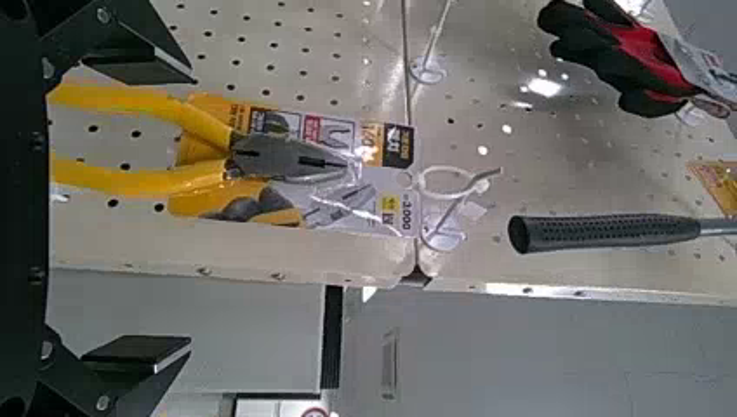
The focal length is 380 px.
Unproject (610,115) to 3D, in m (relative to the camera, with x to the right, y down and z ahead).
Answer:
(0.263, -0.105, 0.407)

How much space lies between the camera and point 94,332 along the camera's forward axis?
0.24 m

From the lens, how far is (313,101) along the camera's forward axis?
327mm

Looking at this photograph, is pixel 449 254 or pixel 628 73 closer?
pixel 449 254

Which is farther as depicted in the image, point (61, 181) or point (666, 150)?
point (666, 150)

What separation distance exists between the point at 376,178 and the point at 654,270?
11.06 inches

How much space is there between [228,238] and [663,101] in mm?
404

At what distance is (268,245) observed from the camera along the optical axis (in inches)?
10.39

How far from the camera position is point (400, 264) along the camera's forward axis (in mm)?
280

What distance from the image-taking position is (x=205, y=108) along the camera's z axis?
200 millimetres

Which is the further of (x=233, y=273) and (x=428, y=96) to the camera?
(x=428, y=96)

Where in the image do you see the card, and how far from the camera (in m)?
(348, 197), 0.209 m

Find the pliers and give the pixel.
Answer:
(199, 176)

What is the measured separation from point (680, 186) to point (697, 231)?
17.0cm

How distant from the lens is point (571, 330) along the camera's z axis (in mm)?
1141

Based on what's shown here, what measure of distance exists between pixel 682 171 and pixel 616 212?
0.12 metres

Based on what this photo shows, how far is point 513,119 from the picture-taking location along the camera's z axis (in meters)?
0.37

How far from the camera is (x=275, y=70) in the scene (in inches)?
13.09

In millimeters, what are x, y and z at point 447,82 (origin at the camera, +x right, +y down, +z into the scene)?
(77, -128, 374)
